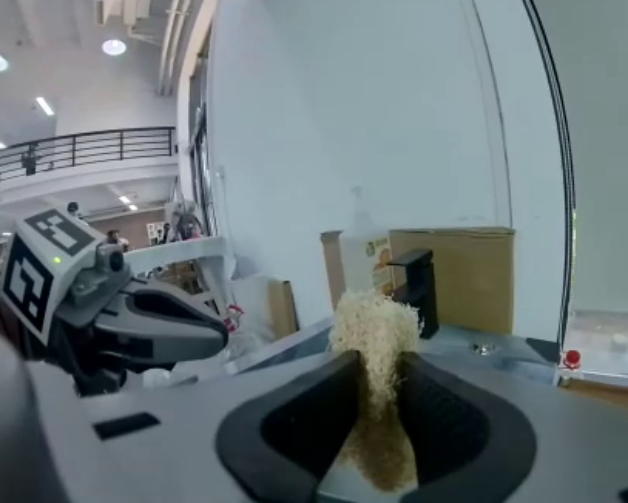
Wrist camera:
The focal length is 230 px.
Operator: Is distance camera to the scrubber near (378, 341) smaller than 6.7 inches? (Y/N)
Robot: Y
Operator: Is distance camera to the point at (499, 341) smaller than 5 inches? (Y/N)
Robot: N
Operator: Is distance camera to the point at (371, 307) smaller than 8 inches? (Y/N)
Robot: Y
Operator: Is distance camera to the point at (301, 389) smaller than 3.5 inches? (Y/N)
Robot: Y
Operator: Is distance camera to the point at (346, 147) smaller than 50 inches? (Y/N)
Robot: Y
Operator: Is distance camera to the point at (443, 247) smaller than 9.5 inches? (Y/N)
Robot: N
